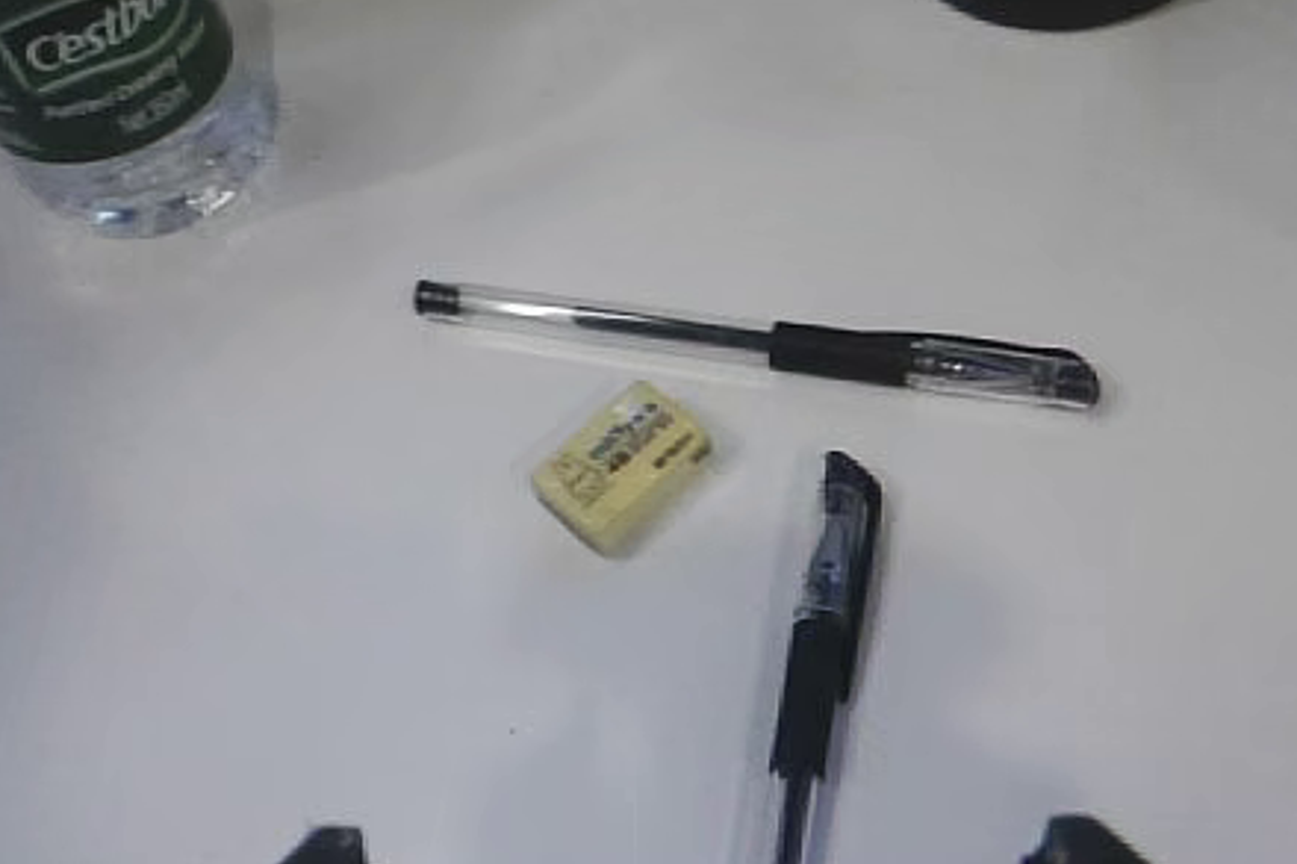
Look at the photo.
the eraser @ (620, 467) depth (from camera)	29.2 cm
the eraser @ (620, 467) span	3.5 cm
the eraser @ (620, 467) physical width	2.4 cm
